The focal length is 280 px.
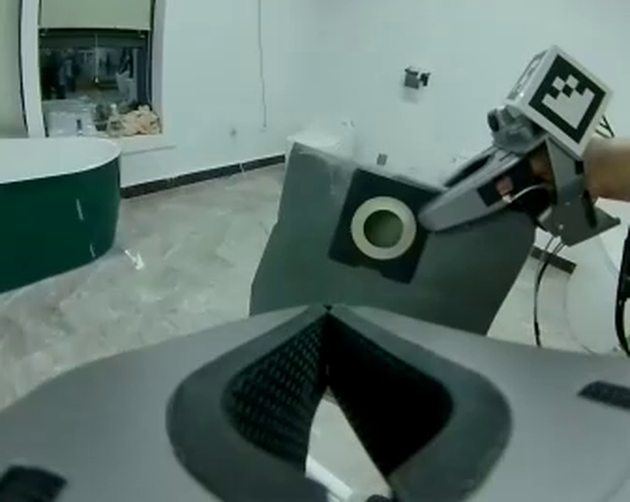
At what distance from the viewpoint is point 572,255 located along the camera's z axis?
1.719m

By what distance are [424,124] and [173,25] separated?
1982 millimetres

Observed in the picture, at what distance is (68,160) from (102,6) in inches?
39.59

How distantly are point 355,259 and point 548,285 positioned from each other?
2086 millimetres

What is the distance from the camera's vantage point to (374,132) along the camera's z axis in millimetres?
2245

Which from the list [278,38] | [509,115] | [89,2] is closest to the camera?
[509,115]

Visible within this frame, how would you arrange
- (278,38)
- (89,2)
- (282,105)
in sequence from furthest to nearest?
(282,105) → (278,38) → (89,2)

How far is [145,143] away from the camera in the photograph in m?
1.690

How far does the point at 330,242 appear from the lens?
27.6cm

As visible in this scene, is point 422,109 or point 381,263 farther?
point 422,109

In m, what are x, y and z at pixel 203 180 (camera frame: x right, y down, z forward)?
(-0.919, -0.543, 2.187)

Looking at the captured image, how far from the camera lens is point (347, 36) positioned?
1.988m

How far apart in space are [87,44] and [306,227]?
6.801 feet

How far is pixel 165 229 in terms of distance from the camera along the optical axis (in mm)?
1621

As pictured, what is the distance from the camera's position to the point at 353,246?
0.884 feet

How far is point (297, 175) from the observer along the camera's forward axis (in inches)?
11.14

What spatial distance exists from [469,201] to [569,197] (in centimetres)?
8.2

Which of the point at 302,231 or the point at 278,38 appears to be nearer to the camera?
the point at 302,231

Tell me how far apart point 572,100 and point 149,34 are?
227.4 centimetres

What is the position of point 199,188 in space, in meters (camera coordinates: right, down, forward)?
(-0.899, -0.456, 2.082)

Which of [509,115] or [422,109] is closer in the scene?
[509,115]

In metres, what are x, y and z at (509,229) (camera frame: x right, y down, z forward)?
(0.172, -0.011, 0.226)

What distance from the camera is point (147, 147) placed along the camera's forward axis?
1.714 metres
